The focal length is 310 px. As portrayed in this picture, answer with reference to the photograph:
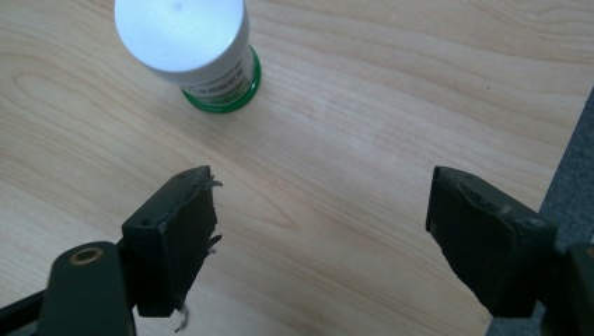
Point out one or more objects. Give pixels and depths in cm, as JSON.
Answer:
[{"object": "jar", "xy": [185, 49], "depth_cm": 9.3}]

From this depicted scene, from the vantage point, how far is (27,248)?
5.55 inches

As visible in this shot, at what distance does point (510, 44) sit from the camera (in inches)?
5.85

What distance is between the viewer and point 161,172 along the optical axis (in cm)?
14.3

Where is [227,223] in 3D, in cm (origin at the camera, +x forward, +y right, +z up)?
(14.2, -3.2, -2.6)

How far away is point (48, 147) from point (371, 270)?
16.4 centimetres

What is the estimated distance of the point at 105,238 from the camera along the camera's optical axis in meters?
0.14

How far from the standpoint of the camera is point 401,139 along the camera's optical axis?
14.5cm

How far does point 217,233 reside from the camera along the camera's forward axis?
0.14 meters

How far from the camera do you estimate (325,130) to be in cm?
14.5

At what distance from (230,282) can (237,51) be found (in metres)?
0.10

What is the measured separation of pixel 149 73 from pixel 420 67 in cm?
13.2

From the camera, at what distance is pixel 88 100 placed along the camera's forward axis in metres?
0.14

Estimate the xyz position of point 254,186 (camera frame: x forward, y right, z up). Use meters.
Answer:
(0.143, -0.020, -0.009)

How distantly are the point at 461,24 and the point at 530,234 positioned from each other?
0.13 meters
